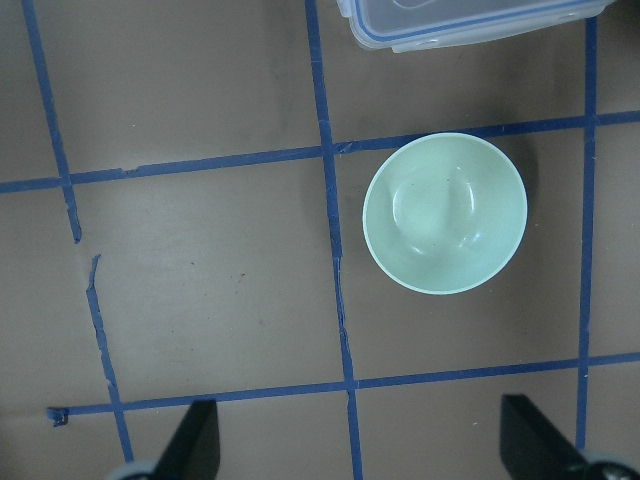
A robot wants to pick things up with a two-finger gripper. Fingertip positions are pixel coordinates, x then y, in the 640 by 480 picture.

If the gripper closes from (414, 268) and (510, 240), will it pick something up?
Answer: No

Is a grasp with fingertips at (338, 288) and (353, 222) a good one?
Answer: No

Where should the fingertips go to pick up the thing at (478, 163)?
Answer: [[382, 279], [417, 234]]

